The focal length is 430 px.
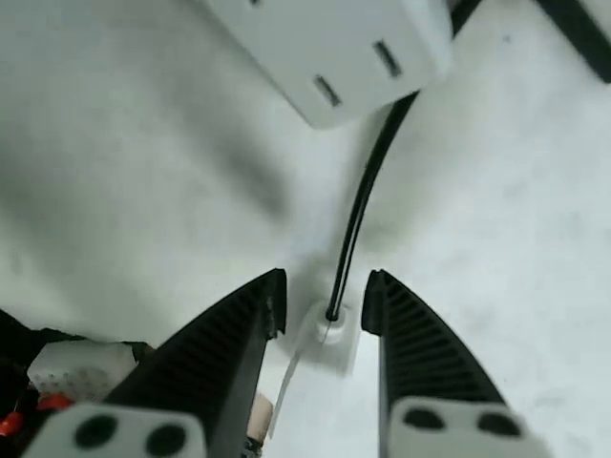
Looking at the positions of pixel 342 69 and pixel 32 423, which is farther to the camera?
pixel 32 423

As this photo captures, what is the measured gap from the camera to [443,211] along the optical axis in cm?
11.6

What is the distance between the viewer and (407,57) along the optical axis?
2.71 inches

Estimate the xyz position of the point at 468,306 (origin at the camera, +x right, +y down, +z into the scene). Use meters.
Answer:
(0.048, 0.025, 0.137)

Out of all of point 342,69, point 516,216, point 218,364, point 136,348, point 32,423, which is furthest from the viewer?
point 32,423

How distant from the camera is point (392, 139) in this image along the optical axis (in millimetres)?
106

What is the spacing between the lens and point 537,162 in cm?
10.2

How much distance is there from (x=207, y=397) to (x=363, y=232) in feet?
0.21

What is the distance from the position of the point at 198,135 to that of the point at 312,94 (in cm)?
5.0

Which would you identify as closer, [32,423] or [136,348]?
[136,348]

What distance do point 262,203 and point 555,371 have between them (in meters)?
0.12

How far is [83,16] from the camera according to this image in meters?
0.10

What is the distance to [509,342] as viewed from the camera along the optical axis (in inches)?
5.64

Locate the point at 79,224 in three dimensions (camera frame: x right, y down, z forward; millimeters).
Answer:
(-81, -2, 149)

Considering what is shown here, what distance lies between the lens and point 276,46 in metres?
0.07

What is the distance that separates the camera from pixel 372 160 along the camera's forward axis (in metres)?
0.11

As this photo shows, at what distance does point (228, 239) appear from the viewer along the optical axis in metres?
0.14

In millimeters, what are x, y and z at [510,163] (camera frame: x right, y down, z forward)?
(47, -16, 104)

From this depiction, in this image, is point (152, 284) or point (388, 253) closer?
point (388, 253)

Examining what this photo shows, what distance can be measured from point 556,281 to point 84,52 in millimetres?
140

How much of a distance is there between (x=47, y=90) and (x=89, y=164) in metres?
0.02

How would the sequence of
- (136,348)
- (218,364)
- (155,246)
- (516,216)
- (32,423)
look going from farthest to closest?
(32,423)
(136,348)
(155,246)
(516,216)
(218,364)

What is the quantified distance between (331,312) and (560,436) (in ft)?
0.39
